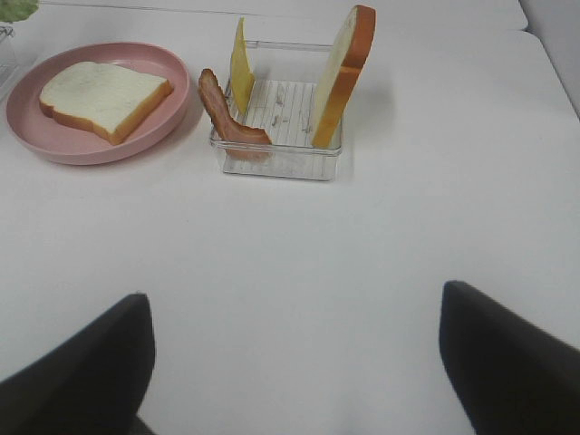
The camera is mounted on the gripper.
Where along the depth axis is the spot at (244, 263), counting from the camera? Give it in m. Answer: Close to 0.41 metres.
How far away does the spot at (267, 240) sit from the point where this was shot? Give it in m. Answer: The spot at (267, 240) sits about 0.43 metres away.
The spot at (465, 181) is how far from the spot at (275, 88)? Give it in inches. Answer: They're about 10 inches apart.
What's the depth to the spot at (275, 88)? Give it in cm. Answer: Roughly 58 centimetres from the viewpoint.
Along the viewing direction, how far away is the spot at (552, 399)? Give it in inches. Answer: Maybe 3 inches.
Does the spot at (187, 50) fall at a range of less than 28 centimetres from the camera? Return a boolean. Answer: False
